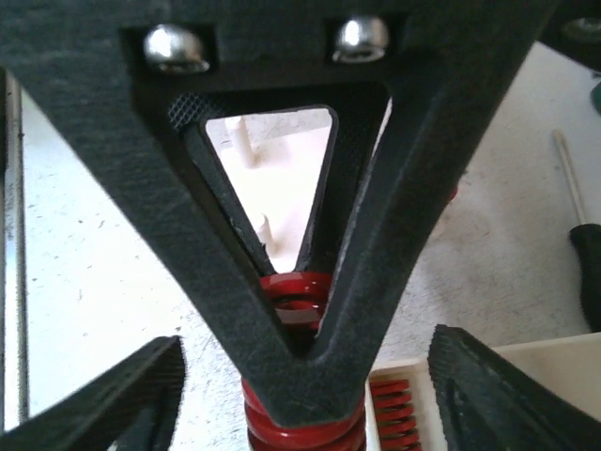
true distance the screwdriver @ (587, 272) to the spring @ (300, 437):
29 centimetres
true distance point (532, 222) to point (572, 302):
7 centimetres
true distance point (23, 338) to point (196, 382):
14 centimetres
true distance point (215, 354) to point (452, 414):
20 centimetres
